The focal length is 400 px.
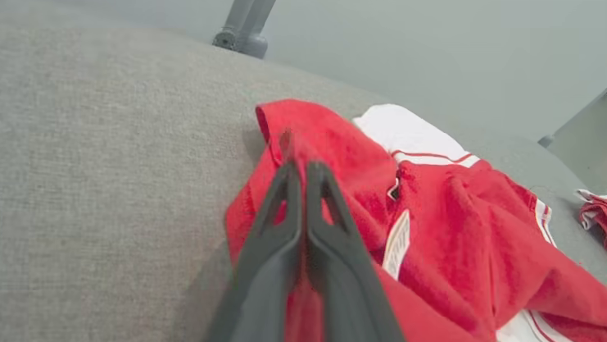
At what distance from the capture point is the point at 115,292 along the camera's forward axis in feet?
0.544

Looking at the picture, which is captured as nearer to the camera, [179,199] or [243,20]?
[179,199]

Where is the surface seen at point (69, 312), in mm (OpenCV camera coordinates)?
(-91, 55, 153)

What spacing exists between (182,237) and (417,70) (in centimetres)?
74.0

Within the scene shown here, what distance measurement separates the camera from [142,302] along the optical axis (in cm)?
16.9

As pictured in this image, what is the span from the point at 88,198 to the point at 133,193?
0.021 m

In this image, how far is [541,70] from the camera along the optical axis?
0.908 meters

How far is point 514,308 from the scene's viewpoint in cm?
22.9

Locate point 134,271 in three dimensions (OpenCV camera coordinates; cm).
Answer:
(-7.4, 4.4, 17.6)

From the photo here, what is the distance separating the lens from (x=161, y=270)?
0.596ft

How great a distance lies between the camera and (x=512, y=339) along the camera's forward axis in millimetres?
245

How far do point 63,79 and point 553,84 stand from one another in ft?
3.405

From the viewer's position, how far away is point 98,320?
0.512 feet

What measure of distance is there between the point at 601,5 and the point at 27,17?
0.983 metres

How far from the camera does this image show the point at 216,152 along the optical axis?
9.79 inches

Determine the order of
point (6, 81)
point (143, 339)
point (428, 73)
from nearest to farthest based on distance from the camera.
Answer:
point (143, 339)
point (6, 81)
point (428, 73)

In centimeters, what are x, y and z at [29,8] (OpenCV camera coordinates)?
(-18.8, -11.1, 26.0)

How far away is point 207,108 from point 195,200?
0.275 ft

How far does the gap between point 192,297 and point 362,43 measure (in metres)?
0.660

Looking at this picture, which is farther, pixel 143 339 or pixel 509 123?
pixel 509 123

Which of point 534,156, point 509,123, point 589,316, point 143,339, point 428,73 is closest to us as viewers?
point 143,339

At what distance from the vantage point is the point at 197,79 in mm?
294
